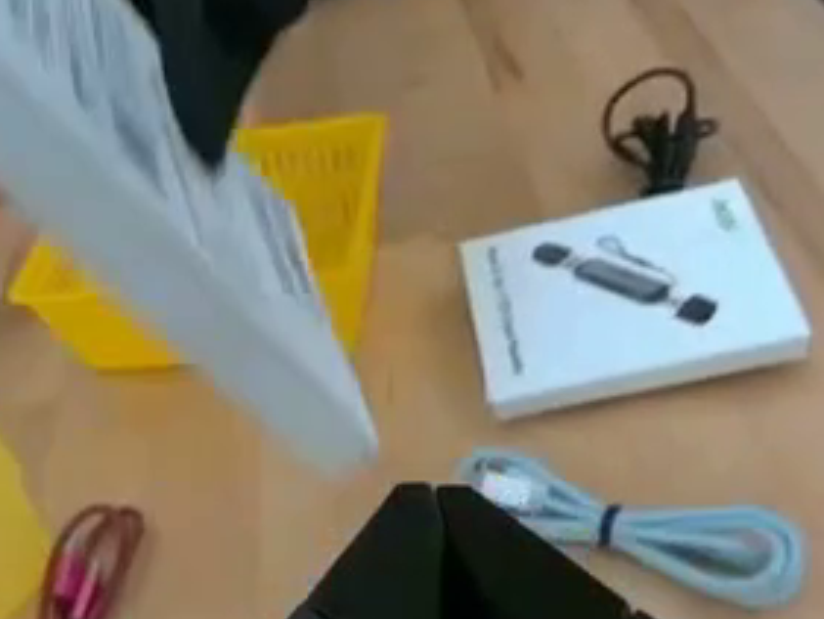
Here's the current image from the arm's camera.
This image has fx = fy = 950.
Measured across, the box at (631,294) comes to twelve centimetres.
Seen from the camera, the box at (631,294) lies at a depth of thirty-seven centimetres.
